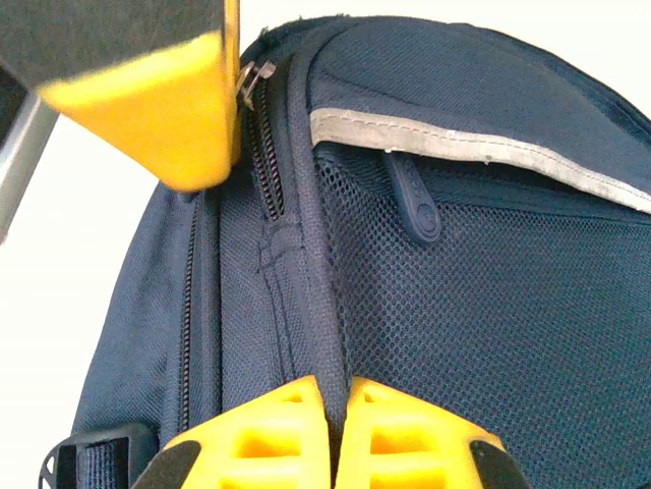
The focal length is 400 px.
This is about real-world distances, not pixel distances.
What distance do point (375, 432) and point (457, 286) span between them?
5.8cm

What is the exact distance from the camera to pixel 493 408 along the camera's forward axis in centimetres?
11.2

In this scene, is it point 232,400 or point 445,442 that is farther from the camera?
point 232,400

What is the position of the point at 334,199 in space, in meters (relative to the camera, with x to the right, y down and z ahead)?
(0.002, -0.012, 0.096)

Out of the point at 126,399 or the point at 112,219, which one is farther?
the point at 112,219

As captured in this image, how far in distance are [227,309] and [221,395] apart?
0.86 inches

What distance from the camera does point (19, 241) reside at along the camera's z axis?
8.86 inches

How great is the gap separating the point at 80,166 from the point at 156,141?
0.668ft

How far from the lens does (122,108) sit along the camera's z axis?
7.6 centimetres

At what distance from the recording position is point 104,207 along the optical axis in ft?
0.790

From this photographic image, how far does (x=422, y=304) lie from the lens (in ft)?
0.356

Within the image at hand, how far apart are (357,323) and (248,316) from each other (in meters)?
0.026

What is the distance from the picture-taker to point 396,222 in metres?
0.110

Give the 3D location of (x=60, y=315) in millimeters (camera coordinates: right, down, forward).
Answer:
(-141, 35, 210)

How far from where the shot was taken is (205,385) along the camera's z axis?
0.100 meters

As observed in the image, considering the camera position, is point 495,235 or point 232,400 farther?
point 495,235

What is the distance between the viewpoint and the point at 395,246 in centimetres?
10.8
